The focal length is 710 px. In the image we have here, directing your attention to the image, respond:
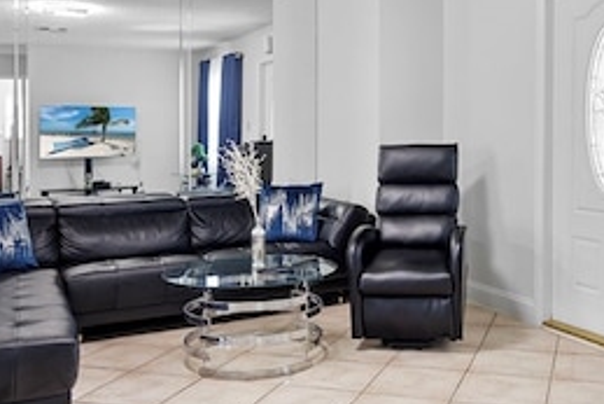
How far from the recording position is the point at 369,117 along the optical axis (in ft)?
16.6

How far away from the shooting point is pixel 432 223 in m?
4.29

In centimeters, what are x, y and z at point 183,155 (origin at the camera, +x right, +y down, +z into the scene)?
(-87, -37, 545)

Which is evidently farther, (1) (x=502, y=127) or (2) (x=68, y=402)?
(1) (x=502, y=127)

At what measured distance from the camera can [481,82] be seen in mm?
4737

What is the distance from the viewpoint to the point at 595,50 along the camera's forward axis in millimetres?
3892

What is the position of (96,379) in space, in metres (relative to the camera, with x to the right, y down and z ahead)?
(-0.97, 0.84, 3.63)

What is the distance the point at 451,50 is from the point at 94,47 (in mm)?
2549

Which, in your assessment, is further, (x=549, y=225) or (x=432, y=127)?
(x=432, y=127)

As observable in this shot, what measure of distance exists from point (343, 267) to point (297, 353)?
1101 mm

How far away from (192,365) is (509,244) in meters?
2.15

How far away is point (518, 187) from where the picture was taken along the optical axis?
4472mm

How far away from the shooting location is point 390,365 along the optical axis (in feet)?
12.1

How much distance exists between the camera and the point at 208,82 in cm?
548

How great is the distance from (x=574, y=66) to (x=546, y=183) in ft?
2.36

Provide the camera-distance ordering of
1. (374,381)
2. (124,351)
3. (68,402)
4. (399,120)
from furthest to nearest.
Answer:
(399,120) → (124,351) → (374,381) → (68,402)

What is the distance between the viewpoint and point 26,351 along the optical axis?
2.75 metres

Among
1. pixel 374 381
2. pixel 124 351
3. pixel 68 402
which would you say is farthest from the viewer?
pixel 124 351

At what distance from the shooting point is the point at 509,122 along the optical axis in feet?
14.8

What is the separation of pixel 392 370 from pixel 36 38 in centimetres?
329

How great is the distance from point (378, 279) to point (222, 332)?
1079 millimetres

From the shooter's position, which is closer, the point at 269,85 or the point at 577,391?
the point at 577,391

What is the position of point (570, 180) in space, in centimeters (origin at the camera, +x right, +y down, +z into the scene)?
(160, -13, 411)
